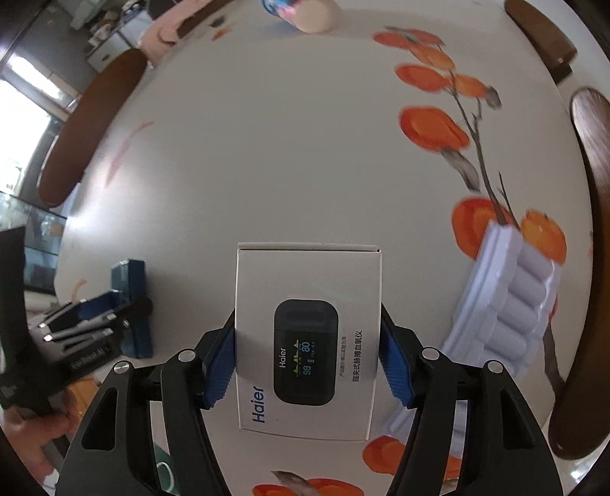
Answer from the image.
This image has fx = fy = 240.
Input: Is the separation between point <116, 203> and the camera under 20 centimetres? True or false?
Output: false
Input: Is the separation between point <154, 304> and the camera under 15 centimetres? True or false?
Output: false
Input: Is the separation between the white box near <307, 291> and the camera under 20 centimetres? True or false?
Output: true
Input: Is the separation between point <444, 105> and the camera under 7 centimetres? True or false?
Output: false
Input: Is the separation between point <383, 178> and the camera under 7 centimetres? True or false?
Output: false
Input: Is the separation between point <347, 124> and the camera under 8 centimetres? True or false?
Output: false
